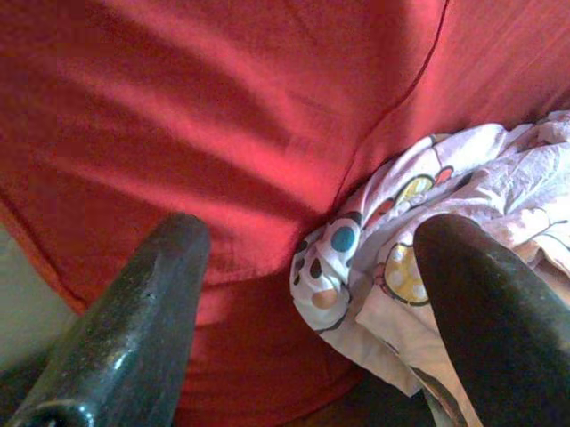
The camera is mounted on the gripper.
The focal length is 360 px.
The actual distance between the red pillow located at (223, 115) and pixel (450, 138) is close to 0.331 metres.
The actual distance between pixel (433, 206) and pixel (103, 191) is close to 0.309 metres.
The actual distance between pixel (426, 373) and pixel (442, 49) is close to 0.270 metres.
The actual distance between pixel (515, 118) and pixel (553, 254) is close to 0.269 metres.
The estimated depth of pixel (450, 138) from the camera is 0.416 metres.
